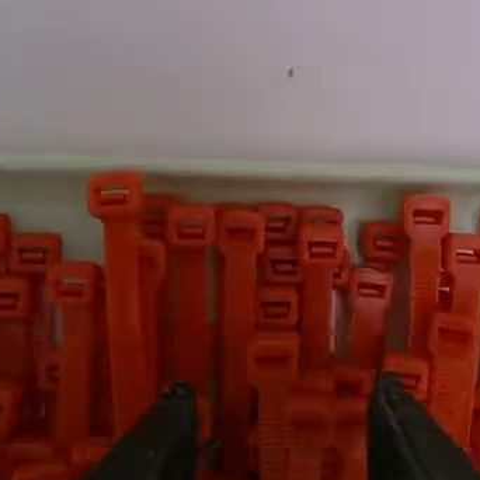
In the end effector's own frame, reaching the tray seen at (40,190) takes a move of 2.0 inches to the left, 1.0 inches up and 1.2 inches forward.
